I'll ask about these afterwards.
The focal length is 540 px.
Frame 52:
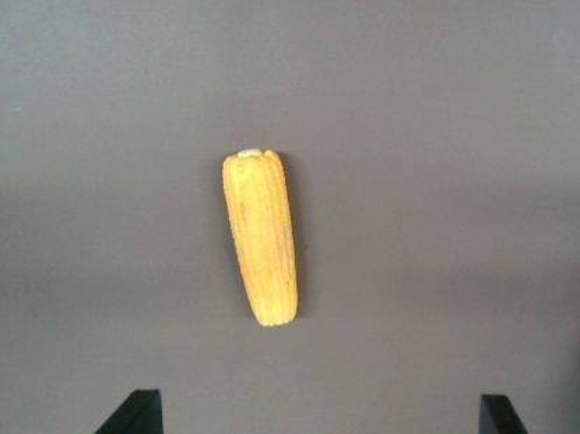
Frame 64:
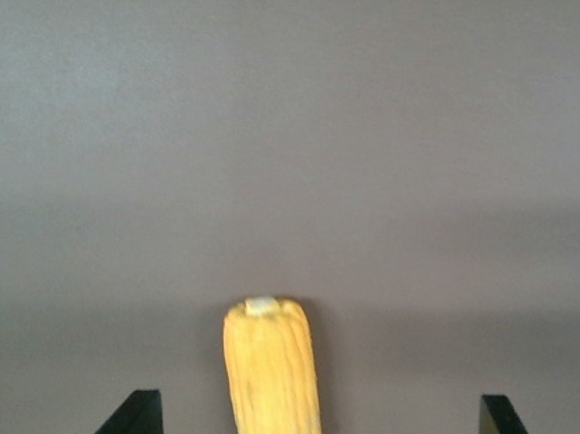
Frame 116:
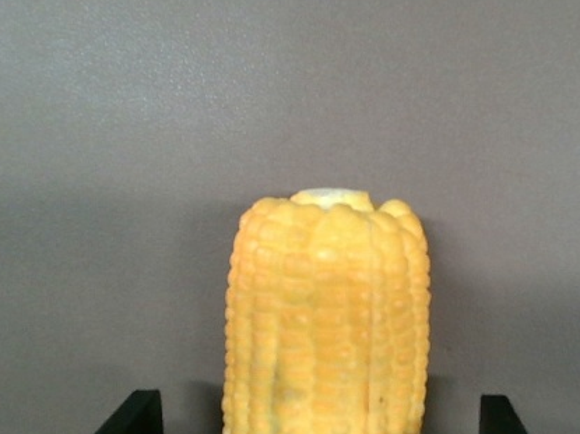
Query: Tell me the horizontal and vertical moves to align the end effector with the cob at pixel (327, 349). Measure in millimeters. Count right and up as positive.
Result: (3, 34)
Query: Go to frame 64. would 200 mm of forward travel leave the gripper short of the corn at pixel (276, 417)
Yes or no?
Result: No.
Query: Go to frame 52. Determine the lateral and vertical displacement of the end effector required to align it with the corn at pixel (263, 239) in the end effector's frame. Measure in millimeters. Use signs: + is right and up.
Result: (-68, 2)
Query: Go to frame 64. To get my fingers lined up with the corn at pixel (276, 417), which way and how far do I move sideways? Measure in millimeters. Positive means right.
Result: -37
